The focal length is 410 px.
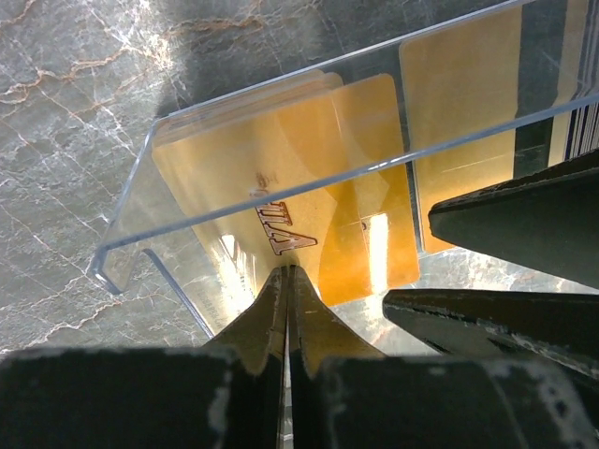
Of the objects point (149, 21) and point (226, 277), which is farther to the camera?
point (226, 277)

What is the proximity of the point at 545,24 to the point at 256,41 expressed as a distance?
87mm

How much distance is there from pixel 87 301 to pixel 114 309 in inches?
0.45

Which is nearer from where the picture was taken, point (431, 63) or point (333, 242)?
point (431, 63)

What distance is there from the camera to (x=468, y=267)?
0.19 m

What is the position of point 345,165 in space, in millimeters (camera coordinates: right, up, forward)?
(14, 19, 128)

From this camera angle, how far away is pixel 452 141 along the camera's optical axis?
138mm

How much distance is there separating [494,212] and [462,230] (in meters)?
0.01

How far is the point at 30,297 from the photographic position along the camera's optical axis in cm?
16.4

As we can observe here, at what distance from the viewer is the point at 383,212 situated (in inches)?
5.53

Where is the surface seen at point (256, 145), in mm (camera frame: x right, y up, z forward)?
(-13, 24, 122)

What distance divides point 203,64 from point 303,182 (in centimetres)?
4.6

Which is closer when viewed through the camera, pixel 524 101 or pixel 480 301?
pixel 480 301

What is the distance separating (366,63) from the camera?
0.12 meters

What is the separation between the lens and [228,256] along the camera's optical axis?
14.3 cm

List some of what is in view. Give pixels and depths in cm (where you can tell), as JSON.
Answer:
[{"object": "clear plastic tray", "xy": [124, 201]}, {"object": "glossy orange cards", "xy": [302, 159], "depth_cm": 12.5}]

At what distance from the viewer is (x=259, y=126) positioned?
0.393 ft

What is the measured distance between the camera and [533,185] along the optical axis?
0.10 meters
